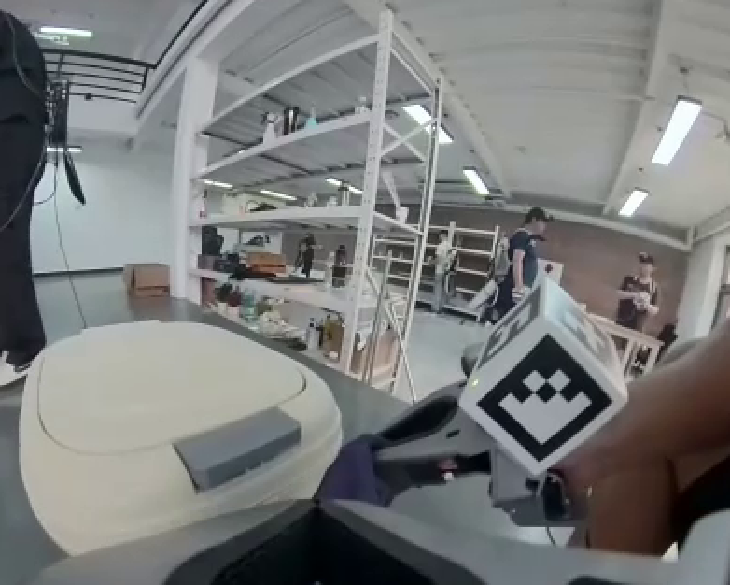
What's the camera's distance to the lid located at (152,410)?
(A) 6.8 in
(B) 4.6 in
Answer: B
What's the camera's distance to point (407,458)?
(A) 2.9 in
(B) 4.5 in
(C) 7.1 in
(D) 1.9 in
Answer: C
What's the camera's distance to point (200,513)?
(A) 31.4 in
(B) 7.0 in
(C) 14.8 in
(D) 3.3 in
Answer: D
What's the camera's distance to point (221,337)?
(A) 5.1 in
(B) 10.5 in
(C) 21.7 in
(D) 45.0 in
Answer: B
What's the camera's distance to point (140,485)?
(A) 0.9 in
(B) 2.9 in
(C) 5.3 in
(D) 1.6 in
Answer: B
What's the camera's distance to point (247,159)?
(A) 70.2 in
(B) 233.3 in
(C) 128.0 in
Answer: A
